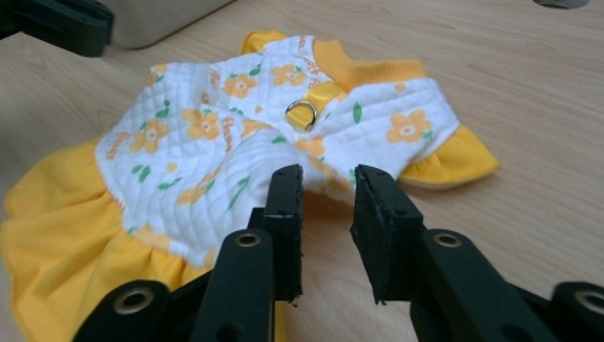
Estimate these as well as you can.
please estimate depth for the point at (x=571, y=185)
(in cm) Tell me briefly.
18.0 centimetres, roughly.
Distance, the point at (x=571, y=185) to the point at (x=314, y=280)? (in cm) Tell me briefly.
roughly 16.0 centimetres
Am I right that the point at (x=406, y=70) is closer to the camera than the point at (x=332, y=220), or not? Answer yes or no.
No
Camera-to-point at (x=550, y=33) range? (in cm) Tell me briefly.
That's 27.8 centimetres.
